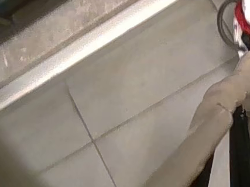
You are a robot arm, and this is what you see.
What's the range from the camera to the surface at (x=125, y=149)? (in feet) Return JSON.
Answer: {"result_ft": 4}
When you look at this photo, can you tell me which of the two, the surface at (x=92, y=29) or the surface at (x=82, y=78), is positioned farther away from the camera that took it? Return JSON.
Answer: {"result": "surface at (x=82, y=78)"}
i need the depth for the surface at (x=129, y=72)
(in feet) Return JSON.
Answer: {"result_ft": 4}
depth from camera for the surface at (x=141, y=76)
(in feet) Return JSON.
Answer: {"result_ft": 4}
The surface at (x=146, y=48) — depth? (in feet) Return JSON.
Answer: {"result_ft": 4}
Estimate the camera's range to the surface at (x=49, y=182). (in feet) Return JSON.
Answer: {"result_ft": 4}
